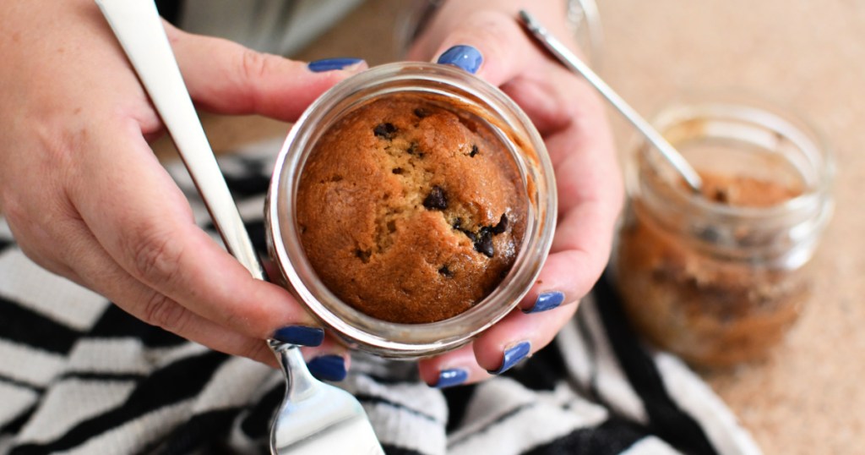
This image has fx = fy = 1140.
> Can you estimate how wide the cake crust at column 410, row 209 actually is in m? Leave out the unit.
0.059
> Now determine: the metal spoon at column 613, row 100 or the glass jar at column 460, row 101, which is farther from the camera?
metal spoon
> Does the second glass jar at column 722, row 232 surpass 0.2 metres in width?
No
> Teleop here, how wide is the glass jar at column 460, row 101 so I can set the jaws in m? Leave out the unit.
0.076
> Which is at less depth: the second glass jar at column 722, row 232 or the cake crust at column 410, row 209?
cake crust
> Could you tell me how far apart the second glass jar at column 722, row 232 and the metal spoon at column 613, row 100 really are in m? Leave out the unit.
0.070
